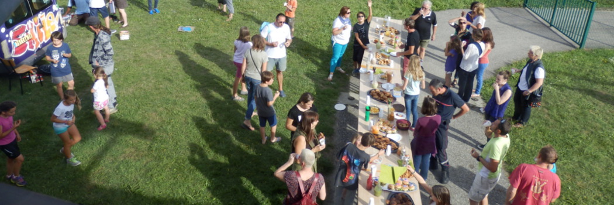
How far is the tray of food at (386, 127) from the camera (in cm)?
785.9
